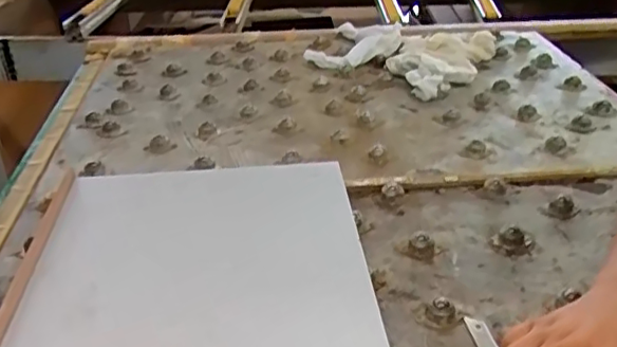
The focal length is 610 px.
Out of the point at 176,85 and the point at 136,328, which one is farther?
the point at 176,85

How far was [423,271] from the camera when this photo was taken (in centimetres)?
61.3

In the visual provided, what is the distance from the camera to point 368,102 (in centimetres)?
94.4

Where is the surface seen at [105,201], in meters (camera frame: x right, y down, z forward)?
(-0.223, 0.031, 0.666)

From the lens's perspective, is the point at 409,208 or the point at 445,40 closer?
the point at 409,208

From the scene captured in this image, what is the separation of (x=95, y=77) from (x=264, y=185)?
505 millimetres

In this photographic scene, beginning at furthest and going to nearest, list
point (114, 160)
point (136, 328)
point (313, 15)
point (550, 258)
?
point (313, 15) > point (114, 160) > point (550, 258) > point (136, 328)

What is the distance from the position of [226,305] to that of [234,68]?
61.0 cm

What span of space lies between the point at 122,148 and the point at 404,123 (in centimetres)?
40.0

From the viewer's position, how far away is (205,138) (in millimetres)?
850

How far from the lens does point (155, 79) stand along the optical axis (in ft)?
3.374

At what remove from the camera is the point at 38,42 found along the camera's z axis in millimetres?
1320

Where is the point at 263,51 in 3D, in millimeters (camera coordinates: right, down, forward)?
(-84, -229, 1140)

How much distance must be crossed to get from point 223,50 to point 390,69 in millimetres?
307

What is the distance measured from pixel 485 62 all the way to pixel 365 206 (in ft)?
1.614

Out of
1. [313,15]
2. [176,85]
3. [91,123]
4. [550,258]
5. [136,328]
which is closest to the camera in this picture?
[136,328]

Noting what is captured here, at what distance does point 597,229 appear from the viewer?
66.2 cm

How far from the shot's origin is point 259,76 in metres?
1.065

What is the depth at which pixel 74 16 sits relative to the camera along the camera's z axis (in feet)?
4.156

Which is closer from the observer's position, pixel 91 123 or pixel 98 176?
pixel 98 176

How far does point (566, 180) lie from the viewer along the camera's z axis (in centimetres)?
74.4

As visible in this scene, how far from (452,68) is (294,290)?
0.565 meters

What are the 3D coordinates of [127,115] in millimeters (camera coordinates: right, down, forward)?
(-272, -87, 913)
